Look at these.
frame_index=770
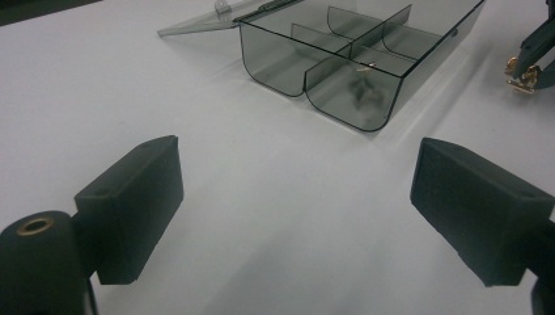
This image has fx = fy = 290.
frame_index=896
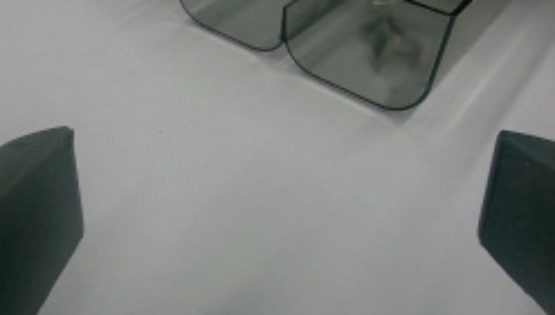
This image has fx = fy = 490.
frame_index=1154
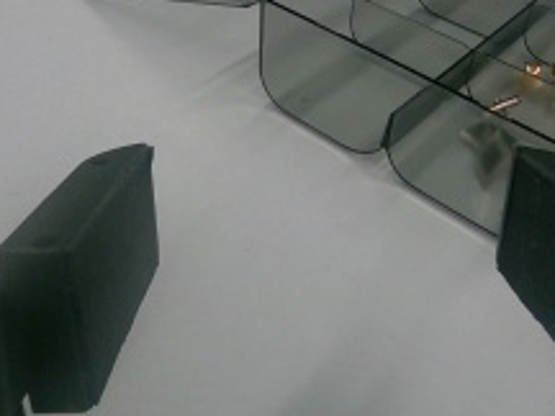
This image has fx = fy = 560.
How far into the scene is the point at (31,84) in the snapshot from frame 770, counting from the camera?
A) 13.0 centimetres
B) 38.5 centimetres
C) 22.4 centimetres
C

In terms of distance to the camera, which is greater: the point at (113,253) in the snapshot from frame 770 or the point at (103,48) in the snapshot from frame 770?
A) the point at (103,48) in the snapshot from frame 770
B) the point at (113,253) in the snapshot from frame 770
A

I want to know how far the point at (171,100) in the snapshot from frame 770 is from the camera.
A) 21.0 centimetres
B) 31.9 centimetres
A

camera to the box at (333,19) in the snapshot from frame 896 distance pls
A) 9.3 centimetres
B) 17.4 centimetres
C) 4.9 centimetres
B

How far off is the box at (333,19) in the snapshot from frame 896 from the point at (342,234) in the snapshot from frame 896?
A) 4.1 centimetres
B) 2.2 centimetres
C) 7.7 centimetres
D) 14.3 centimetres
C

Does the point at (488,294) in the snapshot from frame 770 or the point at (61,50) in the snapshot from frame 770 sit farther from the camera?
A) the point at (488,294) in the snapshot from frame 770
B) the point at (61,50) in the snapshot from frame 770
B

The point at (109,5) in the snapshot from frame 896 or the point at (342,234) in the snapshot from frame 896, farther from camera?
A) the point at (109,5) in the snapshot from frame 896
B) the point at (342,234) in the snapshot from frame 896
A

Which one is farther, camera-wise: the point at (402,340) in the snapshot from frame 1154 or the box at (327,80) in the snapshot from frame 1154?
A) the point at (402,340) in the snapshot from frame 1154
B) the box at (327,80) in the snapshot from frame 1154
B

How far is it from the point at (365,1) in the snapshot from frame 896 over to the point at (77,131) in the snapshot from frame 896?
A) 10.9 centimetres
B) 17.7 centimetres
A

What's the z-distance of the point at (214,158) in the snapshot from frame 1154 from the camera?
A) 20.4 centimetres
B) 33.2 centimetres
A

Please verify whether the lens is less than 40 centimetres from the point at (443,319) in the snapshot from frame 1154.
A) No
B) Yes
B

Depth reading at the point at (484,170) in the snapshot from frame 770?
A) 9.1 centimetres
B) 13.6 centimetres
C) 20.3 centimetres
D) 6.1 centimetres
D

